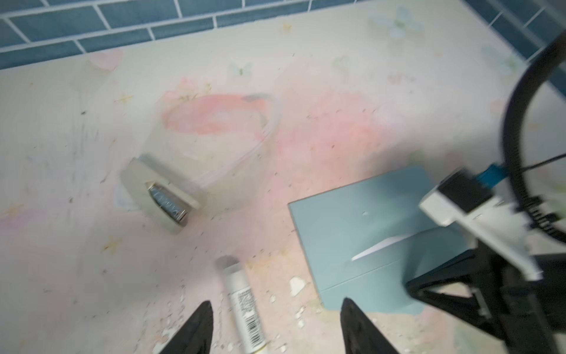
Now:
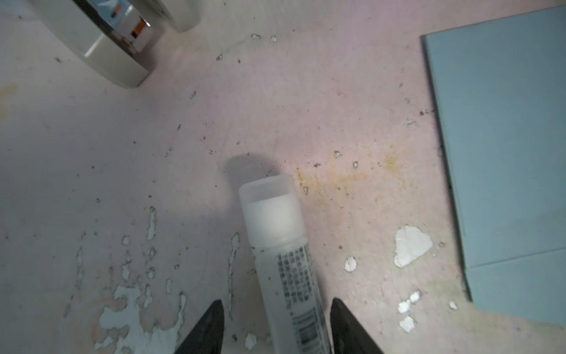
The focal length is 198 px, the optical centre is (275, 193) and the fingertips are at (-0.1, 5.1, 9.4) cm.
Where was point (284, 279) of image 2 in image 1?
[241, 303]
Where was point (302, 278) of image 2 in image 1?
[248, 302]
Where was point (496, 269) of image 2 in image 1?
[331, 290]
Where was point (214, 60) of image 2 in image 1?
[210, 219]
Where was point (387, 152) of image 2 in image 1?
[281, 247]
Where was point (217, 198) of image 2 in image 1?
[212, 277]
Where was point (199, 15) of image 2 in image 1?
[204, 204]
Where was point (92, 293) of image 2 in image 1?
[150, 335]
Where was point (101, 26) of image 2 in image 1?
[166, 213]
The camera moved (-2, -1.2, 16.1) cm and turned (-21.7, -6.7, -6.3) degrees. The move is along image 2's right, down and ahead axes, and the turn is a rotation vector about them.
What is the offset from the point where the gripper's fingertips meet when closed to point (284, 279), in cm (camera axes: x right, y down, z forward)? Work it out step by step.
Same point in image 1: (241, 303)
Lens distortion: small, but non-square pixels can throw off triangulation
Depth: about 7.8 cm
Right of the camera: about 0.4 cm
Down from the camera: about 3.2 cm
From the fingertips = (right, down, depth) - fingertips = (0.4, 3.2, 7.8) - (-0.1, 5.1, 9.4) = (0.5, -1.9, -1.6) cm
Between the fingers? no
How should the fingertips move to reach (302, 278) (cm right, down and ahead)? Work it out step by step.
Same point in image 1: (248, 302)
Lens distortion: small, but non-square pixels can throw off triangulation
Depth: about 8.0 cm
Right of the camera: about 1.1 cm
Down from the camera: about 3.2 cm
From the fingertips = (right, down, depth) - fingertips = (1.1, 3.2, 8.0) - (-0.1, 5.1, 9.4) = (1.2, -1.9, -1.4) cm
Between the fingers? no
